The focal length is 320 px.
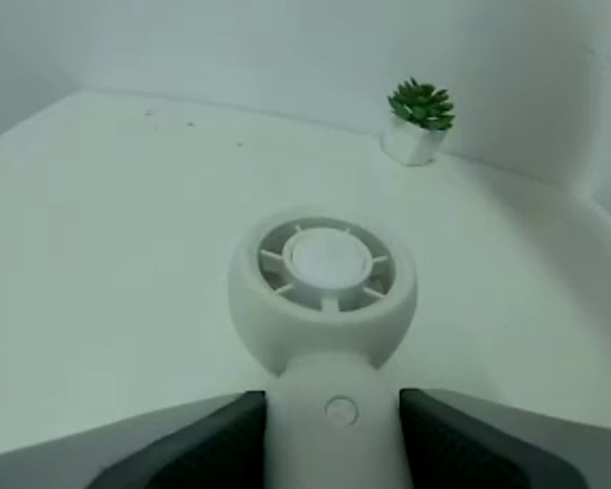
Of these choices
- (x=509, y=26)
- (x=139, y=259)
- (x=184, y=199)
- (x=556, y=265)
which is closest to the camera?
(x=139, y=259)

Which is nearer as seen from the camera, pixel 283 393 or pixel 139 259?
pixel 283 393

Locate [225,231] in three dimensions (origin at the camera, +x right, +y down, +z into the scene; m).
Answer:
(-0.047, -0.007, 0.188)

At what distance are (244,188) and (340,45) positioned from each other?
8.26 inches

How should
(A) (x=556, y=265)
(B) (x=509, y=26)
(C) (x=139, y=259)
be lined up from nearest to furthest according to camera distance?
1. (C) (x=139, y=259)
2. (A) (x=556, y=265)
3. (B) (x=509, y=26)

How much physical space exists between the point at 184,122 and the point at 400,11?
0.831 ft

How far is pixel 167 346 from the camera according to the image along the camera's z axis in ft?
0.405

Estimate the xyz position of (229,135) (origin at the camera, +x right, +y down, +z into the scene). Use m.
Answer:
(-0.072, -0.102, 0.291)

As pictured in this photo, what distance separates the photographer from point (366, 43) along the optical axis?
1.020 feet

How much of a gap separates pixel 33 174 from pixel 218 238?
0.495ft

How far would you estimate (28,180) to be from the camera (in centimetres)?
18.4

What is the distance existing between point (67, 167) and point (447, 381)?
0.275 meters

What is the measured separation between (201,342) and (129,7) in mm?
355

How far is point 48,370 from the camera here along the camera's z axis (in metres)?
0.102

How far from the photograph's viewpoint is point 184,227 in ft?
0.599

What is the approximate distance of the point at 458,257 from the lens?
21.6cm

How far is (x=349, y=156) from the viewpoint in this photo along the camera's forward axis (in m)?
0.310

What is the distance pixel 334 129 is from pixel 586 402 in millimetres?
342

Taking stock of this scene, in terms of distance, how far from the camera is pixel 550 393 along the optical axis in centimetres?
13.4

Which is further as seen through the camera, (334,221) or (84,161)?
(84,161)

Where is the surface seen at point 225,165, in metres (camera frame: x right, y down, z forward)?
(-0.063, -0.062, 0.247)

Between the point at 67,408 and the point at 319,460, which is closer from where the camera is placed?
the point at 319,460

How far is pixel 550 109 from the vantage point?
0.351 metres
